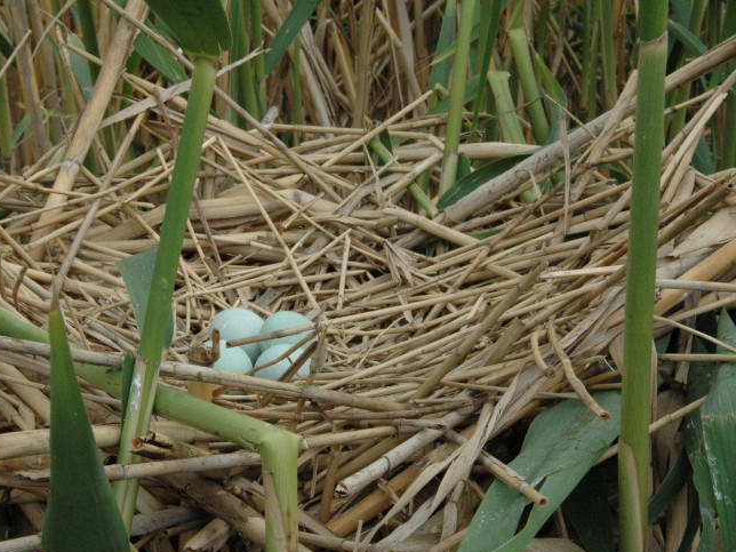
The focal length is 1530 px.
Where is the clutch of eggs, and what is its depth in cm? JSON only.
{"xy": [258, 349], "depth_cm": 141.9}
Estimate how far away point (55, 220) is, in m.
1.531
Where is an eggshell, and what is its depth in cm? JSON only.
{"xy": [281, 362], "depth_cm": 136.3}
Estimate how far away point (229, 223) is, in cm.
162.5
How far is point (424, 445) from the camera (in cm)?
116.1
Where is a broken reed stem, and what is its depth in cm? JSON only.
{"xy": [574, 375], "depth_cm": 111.9}
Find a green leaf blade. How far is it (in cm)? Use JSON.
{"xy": [143, 288], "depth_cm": 113.5}
